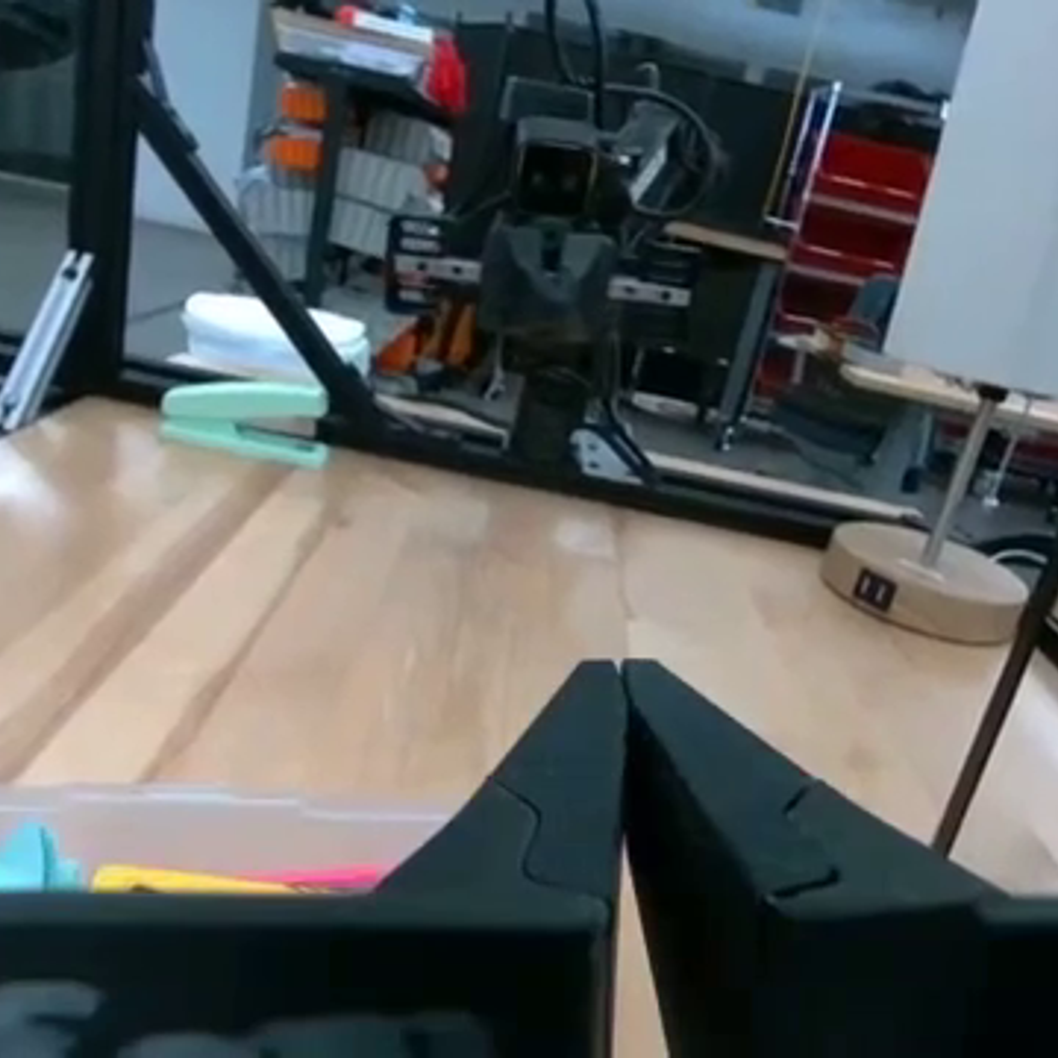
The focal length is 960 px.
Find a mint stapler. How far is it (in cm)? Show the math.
Position in the image: (213, 412)
Endpoints: (241, 453), (248, 382)
Span in the image = √((248 − 241)² + (453 − 382)²) = 71 px
True span ≈ 5.0 cm
Depth = focal length × true span / span in the image = 960 × 5.0 / 71 = 67.6 cm
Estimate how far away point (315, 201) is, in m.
2.661
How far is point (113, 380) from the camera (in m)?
0.737
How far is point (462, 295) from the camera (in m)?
0.557
